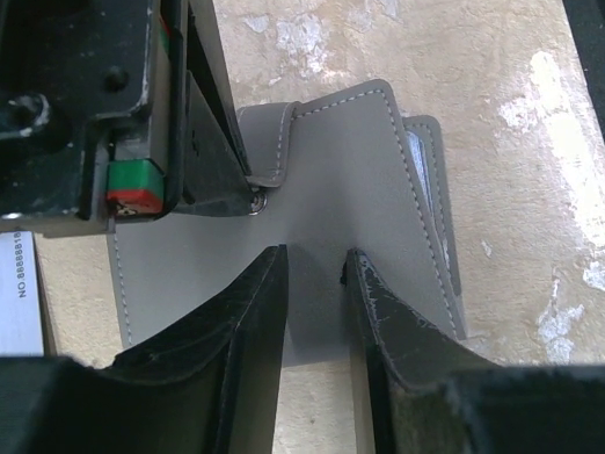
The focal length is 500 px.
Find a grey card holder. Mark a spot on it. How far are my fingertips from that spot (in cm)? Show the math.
Where the fingertips would meet: pixel (314, 261), depth ~ 14.8 cm
Grey card holder: pixel (339, 168), depth ~ 15.4 cm
Ahead = object depth - fingertip depth = 15.4 - 14.8 = 0.6 cm
Right of the fingertips ~ 0.7 cm
Down from the fingertips ~ -2.8 cm
Total distance = sqrt(ahead**2 + right**2 + down**2) = sqrt(0.6**2 + 0.7**2 + (-2.8)**2) = 2.9 cm
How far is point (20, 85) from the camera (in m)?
0.06
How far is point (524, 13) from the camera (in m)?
0.17
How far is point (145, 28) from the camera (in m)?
0.07
